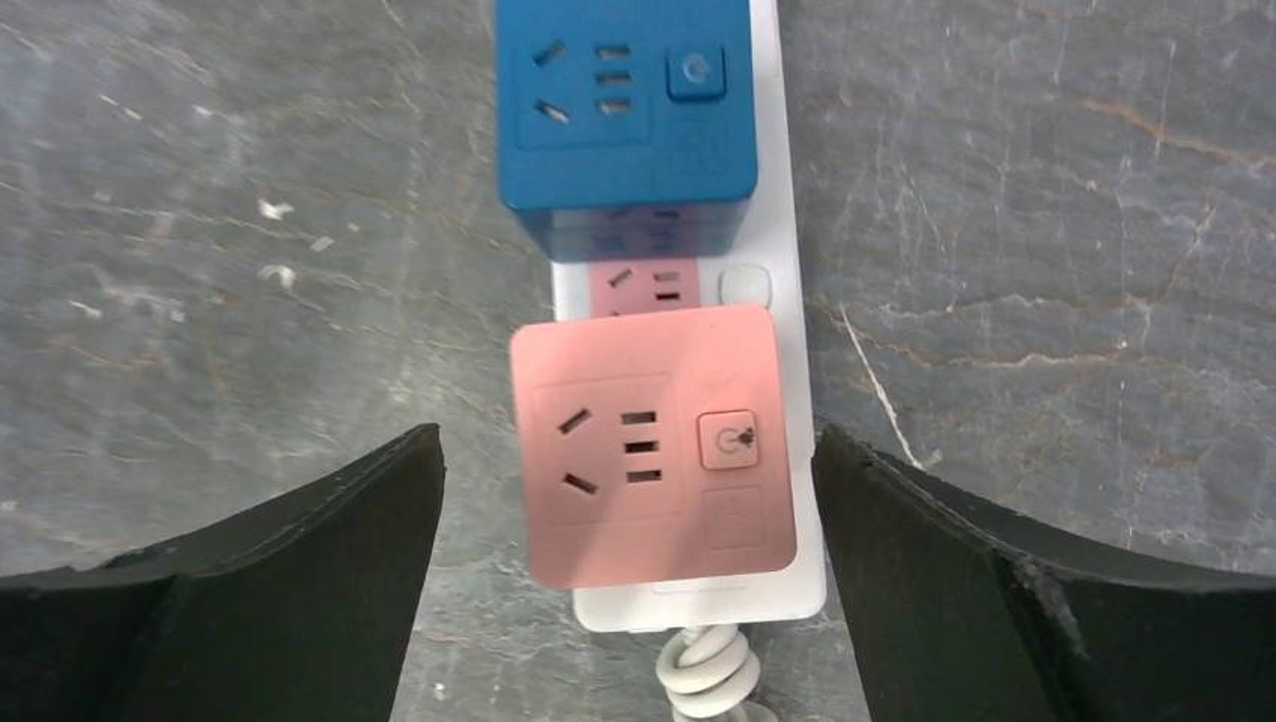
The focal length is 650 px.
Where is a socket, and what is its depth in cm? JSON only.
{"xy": [649, 405], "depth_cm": 14.2}
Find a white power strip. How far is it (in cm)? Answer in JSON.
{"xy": [756, 274], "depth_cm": 20.3}
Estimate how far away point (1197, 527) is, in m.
0.228
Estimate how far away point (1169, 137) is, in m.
0.235
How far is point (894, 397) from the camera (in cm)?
23.2
